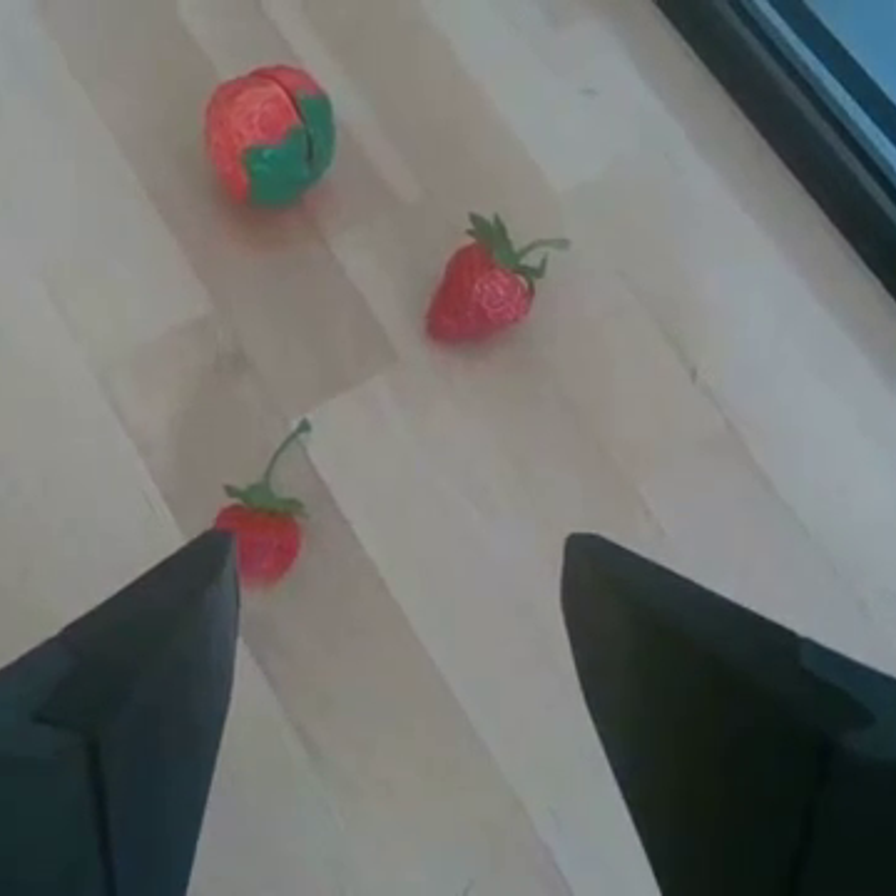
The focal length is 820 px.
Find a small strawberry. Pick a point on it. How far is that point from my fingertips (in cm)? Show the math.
Where the fingertips would meet: at (413, 588), depth ≈ 10.9 cm
Small strawberry: at (262, 518), depth ≈ 24.7 cm
Forward = object depth − fingertip depth = 24.7 − 10.9 = 13.8 cm
Right of the fingertips ≈ -3.2 cm
Down from the fingertips ≈ 0.2 cm
Straight-line distance = √(forward² + right² + down²) = √(13.8² + (-3.2)² + 0.2²) = 14.2 cm
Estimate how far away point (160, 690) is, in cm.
7.4
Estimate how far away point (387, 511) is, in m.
0.264
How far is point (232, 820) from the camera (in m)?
0.230
